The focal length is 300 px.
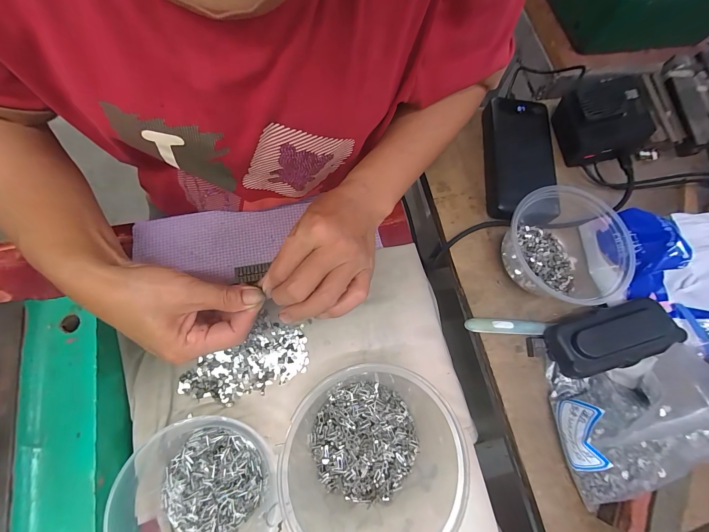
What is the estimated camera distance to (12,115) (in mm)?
242

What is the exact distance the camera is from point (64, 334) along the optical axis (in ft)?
0.830

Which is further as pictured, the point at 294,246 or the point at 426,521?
the point at 426,521

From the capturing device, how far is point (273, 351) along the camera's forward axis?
302mm

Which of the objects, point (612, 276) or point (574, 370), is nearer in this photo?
point (574, 370)

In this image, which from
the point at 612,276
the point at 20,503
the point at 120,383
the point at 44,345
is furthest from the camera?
the point at 612,276

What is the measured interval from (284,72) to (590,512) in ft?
1.394

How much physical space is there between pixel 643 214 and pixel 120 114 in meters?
0.447

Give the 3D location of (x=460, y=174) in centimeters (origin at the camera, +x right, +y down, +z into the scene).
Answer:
(12.5, -10.8, 35.3)

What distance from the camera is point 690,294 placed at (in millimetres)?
286

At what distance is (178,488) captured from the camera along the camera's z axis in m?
0.257

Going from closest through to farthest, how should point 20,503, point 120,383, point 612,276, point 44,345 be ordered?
1. point 20,503
2. point 44,345
3. point 120,383
4. point 612,276

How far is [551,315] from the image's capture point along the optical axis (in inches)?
12.26

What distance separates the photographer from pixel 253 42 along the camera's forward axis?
0.578 feet

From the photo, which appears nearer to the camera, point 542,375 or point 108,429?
point 108,429

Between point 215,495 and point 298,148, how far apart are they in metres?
0.304

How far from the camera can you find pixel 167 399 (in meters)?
0.274

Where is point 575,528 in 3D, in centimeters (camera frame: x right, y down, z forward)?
(18.9, 22.4, 25.6)

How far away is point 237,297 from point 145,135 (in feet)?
0.447

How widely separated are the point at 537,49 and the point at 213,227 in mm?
563

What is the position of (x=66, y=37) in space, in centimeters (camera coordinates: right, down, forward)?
(-16.5, -13.1, 17.1)

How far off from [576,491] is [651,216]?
0.853 feet

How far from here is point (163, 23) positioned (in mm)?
164
